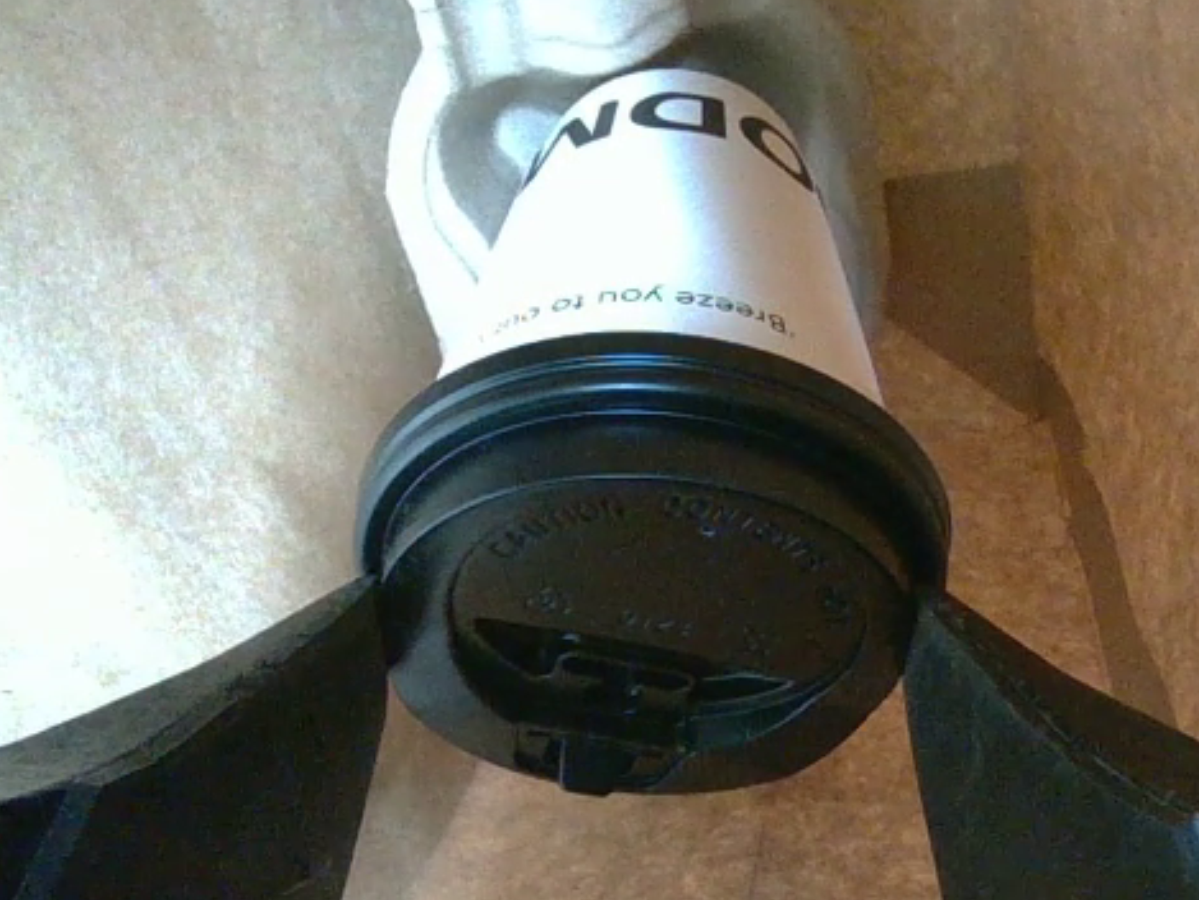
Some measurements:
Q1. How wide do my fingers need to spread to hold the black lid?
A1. Approx. 8.0 centimetres

